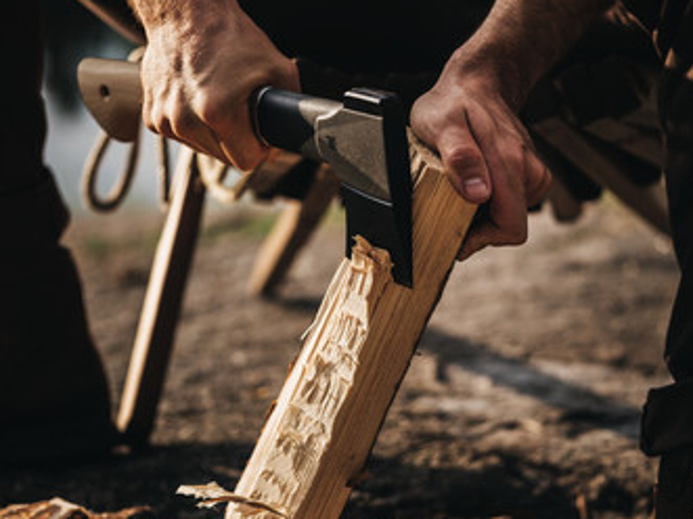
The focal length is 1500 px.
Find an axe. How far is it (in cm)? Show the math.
Location: (308, 134)
Edge pixels: (82, 63), (409, 185)
Span in pixels = √((409 − 82)² + (185 − 63)²) = 349 px
True span ≈ 24.2 cm
Distance from the camera = focal length × true span / span in pixels = 1500 × 24.2 / 349 = 104.0 cm
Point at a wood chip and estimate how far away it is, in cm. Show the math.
Location: (225, 497)
Edge pixels: (179, 488), (283, 513)
Span in pixels = √((283 − 179)² + (513 − 488)²) = 107 px
True span ≈ 7.9 cm
Distance from the camera = focal length × true span / span in pixels = 1500 × 7.9 / 107 = 110.7 cm
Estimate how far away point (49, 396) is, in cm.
156.8
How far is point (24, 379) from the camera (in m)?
1.54
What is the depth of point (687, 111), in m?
1.18
